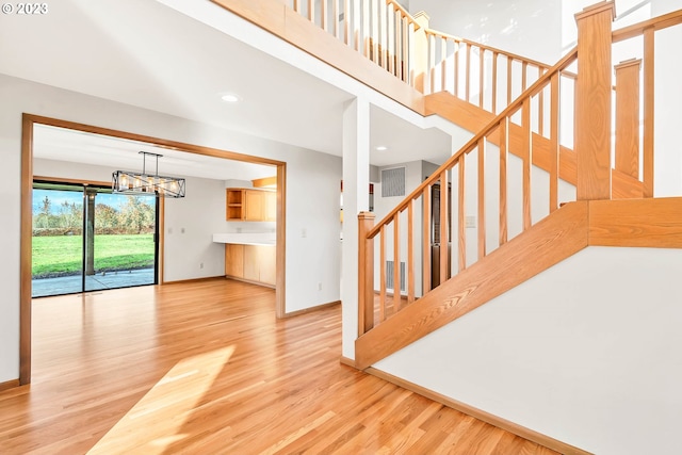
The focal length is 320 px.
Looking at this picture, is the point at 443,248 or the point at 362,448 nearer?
the point at 362,448

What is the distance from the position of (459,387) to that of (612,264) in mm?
1143

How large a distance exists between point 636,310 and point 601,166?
687 mm

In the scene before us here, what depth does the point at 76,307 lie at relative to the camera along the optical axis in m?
4.59

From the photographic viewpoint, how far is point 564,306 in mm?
1676

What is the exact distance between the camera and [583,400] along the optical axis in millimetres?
1654

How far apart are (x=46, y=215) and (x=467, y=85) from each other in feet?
22.0

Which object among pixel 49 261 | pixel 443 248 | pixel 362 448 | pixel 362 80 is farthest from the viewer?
pixel 49 261

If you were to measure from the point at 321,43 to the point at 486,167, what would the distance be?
1816 mm

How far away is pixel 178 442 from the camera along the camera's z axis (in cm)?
177

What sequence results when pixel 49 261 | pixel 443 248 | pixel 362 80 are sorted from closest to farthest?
pixel 443 248, pixel 362 80, pixel 49 261

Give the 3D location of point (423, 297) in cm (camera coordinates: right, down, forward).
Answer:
(57, 49, 224)

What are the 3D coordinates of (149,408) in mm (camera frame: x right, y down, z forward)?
(-1242, 1176, 2094)

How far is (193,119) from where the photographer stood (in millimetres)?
3260

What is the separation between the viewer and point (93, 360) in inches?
111

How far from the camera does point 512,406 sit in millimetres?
1874

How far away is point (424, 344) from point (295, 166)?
2854 millimetres

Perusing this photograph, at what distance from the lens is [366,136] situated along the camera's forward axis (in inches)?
108

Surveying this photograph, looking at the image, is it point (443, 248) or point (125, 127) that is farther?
point (125, 127)

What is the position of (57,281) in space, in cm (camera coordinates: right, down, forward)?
(-504, 96, 572)

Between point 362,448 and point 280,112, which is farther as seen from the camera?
point 280,112

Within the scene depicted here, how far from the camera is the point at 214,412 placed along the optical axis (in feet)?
6.73

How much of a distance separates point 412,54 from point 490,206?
1730 mm
